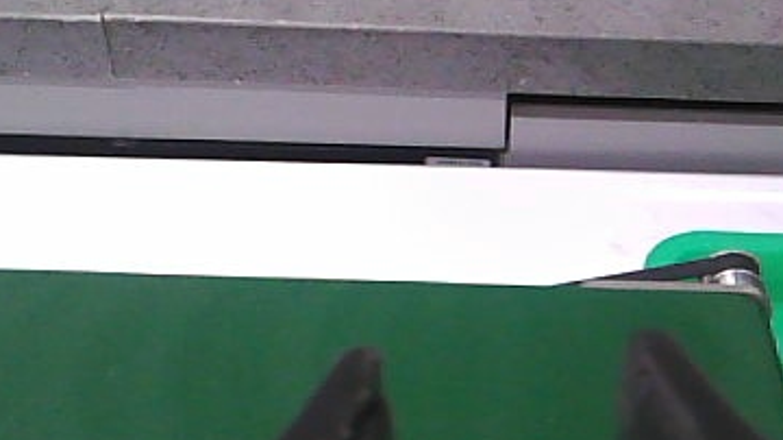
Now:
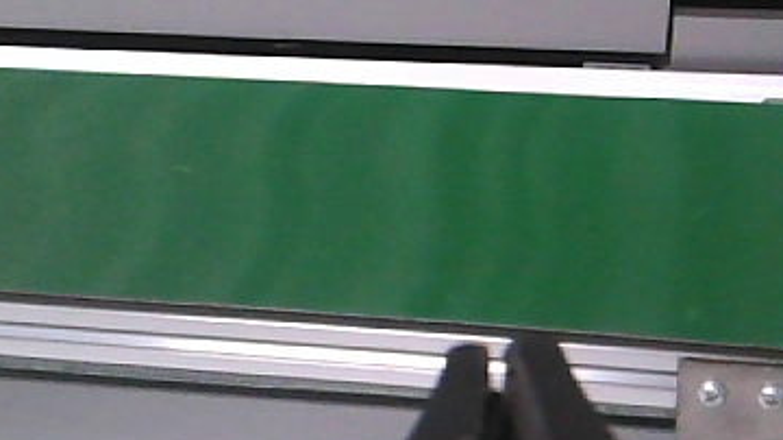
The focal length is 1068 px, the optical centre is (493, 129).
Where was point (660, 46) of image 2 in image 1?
[499, 142]
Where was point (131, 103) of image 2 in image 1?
out of view
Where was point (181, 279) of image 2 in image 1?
out of view
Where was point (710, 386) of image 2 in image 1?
out of view
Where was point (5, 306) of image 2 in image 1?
out of view
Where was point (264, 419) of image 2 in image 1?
out of view
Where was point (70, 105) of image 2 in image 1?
out of view
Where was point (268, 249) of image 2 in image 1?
out of view
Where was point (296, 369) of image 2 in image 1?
out of view
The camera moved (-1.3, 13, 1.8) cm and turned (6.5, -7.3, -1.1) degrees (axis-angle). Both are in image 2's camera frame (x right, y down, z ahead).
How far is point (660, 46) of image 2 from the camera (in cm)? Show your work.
In image 1: (499, 142)
Lens distortion: small
Without the rotation = (499, 142) rotated by (-6.5, 7.3, 1.1) degrees = (635, 266)
Disparity in y = 266 − 46 = 220 px
Pixels from centre = 266 − 129 = 137 px
Depth = (focal length × move down − pixels from centre × move ahead) ÷ disparity = (1068 × 13 − 137 × 1.8) ÷ 220 = (13884 − 246.6) ÷ 220 = 13637.4 ÷ 220 = 62.0 cm
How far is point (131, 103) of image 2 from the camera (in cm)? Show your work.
In image 1: out of view, so can't triangulate
Depth ≈ 43.1 cm
